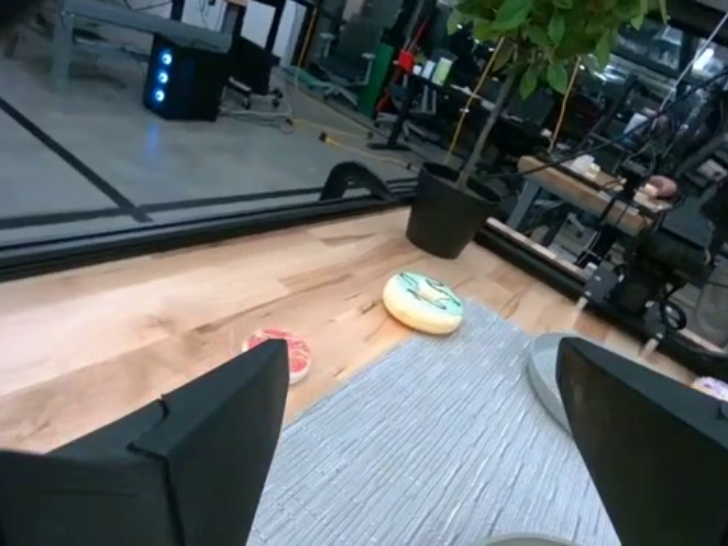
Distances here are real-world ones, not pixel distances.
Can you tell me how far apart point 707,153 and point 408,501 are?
0.37 meters

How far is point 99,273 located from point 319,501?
24.8 centimetres

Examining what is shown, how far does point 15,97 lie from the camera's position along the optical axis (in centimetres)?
300.5

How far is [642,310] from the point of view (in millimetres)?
720

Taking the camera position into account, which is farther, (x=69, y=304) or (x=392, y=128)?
(x=392, y=128)

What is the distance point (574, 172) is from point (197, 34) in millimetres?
2920

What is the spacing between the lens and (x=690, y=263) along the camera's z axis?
24.87 inches

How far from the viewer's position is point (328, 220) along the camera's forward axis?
2.195 ft

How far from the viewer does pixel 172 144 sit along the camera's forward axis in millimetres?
3245

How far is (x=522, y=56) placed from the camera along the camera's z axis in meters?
0.57

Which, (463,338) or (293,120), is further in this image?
(293,120)

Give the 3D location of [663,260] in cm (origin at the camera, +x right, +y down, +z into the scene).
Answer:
(40.9, -1.8, 65.1)

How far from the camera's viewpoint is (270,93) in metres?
4.67

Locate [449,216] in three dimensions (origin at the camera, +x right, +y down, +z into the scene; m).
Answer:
(0.119, -0.078, 0.675)

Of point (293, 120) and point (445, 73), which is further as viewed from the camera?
point (293, 120)

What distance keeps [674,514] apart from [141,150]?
331.8 centimetres

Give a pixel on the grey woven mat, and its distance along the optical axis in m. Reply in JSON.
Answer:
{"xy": [423, 440], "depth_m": 0.352}

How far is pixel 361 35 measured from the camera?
14.554ft
